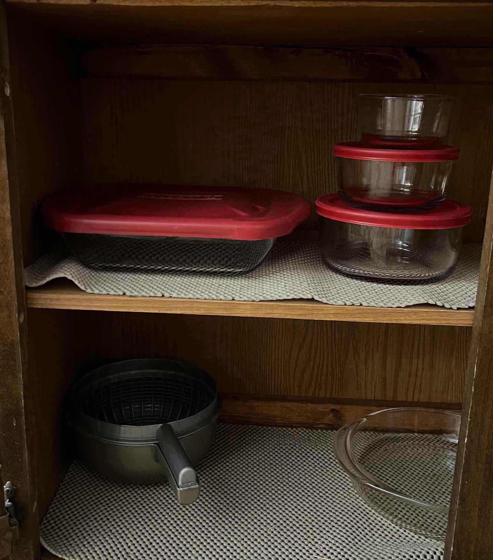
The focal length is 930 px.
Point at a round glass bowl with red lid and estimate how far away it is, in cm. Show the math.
Location: (391, 241)
Edge pixels: (320, 238), (460, 245)
Size in the image = sqrt((460 - 320)**2 + (245 - 238)**2) = 140 px
Actual size ~ 16.6 cm
Distance = focal length * actual size / size in the image = 930 * 16.6 / 140 = 110.3 cm
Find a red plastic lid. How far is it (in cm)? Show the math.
Location: (177, 211)
Edge pixels: (44, 209), (309, 213)
Size in the image = sqrt((309 - 44)**2 + (213 - 209)**2) = 265 px
Actual size ~ 31.4 cm
Distance = focal length * actual size / size in the image = 930 * 31.4 / 265 = 110.2 cm
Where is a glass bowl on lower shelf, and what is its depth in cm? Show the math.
Location: (403, 464)
Edge pixels: (370, 414), (444, 537)
Size in the image = sqrt((444 - 370)**2 + (537 - 414)**2) = 144 px
Actual size ~ 19.9 cm
Distance = focal length * actual size / size in the image = 930 * 19.9 / 144 = 128.5 cm
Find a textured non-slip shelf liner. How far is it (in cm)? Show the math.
Location: (270, 279)
Edge pixels: (25, 275), (475, 285)
Size in the image = sqrt((475 - 25)**2 + (285 - 275)**2) = 450 px
Actual size ~ 52.5 cm
Distance = focal length * actual size / size in the image = 930 * 52.5 / 450 = 108.5 cm
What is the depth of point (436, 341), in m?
1.349
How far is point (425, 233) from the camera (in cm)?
108.8
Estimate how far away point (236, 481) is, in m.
1.259
